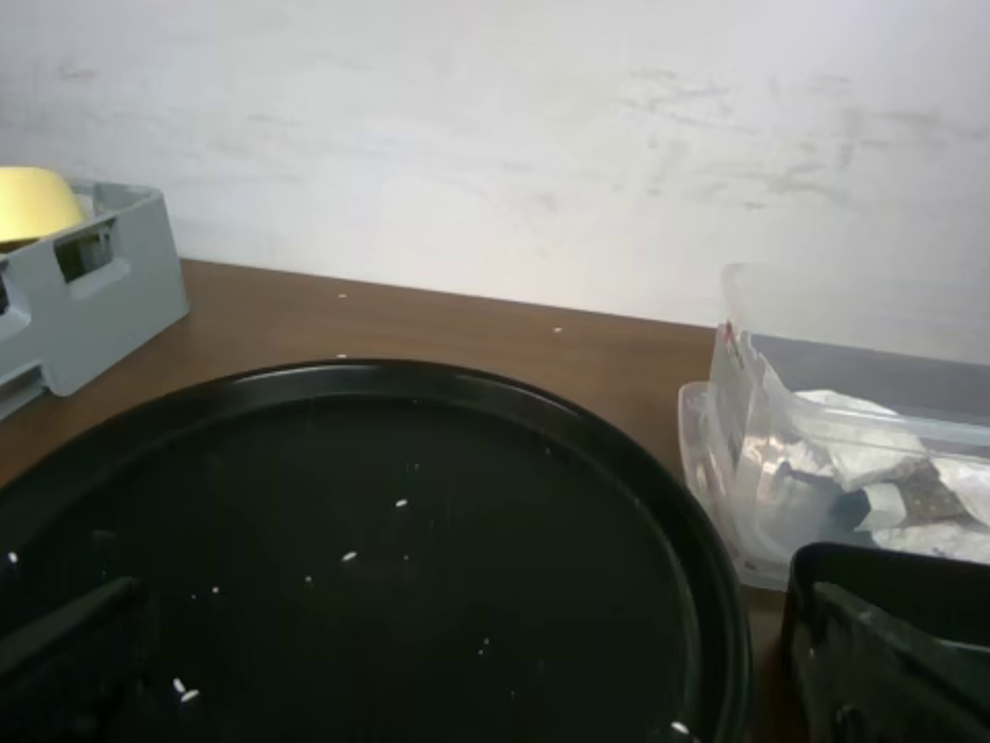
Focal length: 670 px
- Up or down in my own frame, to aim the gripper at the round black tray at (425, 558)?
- Down.
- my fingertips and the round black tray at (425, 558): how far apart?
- Roughly 24.3 cm.
